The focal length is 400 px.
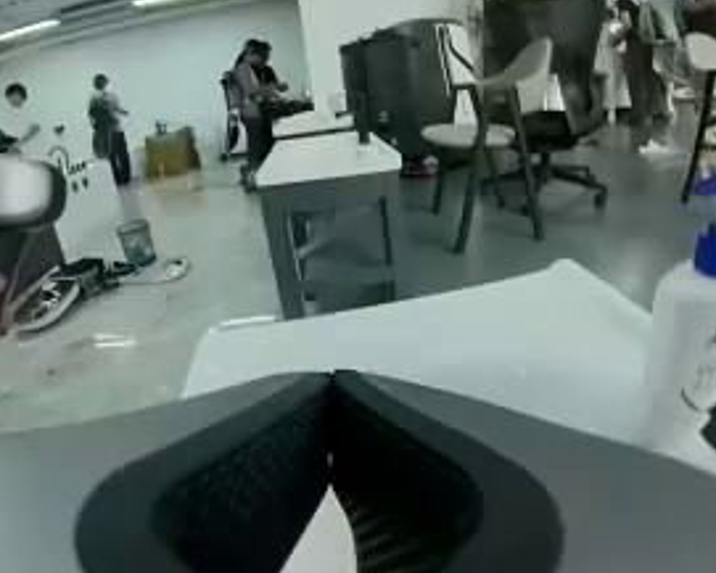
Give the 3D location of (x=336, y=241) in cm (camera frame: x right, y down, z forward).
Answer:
(-7.7, -16.2, 146.4)

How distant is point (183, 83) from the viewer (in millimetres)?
4405

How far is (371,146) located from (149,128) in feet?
14.897

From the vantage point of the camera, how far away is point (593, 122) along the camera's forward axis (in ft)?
5.027

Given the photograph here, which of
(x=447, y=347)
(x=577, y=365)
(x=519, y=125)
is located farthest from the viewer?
(x=519, y=125)

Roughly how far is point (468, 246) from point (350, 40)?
88.62 inches

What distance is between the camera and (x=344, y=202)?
3.556 feet

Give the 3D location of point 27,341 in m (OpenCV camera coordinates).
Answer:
(-1.697, 0.388, 1.767)

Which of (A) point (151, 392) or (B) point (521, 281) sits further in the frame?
(A) point (151, 392)

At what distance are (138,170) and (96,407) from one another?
467.1cm

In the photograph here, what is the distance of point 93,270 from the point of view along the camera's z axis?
7.153 feet

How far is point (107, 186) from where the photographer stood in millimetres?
3760

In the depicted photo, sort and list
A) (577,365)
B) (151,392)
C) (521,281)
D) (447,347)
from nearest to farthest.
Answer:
(577,365)
(447,347)
(521,281)
(151,392)

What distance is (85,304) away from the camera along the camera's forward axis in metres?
2.113

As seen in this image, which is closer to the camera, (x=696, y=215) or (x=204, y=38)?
(x=696, y=215)

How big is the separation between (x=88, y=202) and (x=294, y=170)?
335.3cm

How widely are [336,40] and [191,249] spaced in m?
1.892

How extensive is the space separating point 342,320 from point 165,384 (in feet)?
4.464

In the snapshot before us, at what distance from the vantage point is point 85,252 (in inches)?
113.88

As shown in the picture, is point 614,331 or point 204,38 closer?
point 614,331

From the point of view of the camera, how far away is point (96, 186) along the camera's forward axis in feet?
11.659

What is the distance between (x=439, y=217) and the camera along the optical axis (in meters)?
1.899

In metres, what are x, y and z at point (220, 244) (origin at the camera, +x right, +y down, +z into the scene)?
(-0.996, -0.280, 2.800)
